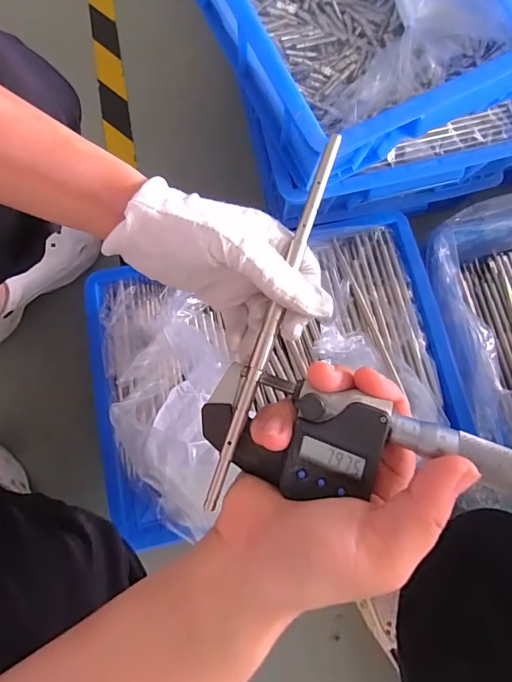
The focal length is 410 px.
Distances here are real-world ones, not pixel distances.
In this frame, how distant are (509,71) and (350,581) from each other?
0.36 meters

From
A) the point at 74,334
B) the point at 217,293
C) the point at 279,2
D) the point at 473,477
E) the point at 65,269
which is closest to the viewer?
the point at 473,477

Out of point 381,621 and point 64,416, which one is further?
point 64,416

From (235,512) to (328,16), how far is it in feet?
1.48

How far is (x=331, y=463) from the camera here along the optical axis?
21.3 cm

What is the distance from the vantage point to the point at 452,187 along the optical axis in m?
0.48

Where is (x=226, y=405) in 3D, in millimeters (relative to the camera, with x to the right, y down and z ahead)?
(-16, 29, 236)

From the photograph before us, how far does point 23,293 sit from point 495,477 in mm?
531

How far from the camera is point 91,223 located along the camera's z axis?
0.23 m

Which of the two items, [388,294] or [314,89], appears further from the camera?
[388,294]

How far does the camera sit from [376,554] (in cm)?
18.4

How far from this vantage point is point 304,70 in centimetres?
35.9

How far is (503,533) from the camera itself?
297 mm

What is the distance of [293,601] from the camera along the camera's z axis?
193mm

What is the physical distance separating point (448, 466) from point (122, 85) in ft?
2.27

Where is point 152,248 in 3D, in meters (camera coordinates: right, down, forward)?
(-0.056, -0.054, 0.217)

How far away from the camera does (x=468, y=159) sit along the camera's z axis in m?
0.39

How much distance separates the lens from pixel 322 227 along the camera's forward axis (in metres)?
0.50

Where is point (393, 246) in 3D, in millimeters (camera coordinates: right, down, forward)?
(172, -126, 499)

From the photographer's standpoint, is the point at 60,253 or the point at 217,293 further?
the point at 60,253

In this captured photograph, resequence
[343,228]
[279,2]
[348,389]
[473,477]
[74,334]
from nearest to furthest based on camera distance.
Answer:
1. [473,477]
2. [348,389]
3. [279,2]
4. [343,228]
5. [74,334]

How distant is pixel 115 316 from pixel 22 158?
0.29 metres

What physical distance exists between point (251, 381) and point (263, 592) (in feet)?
0.28
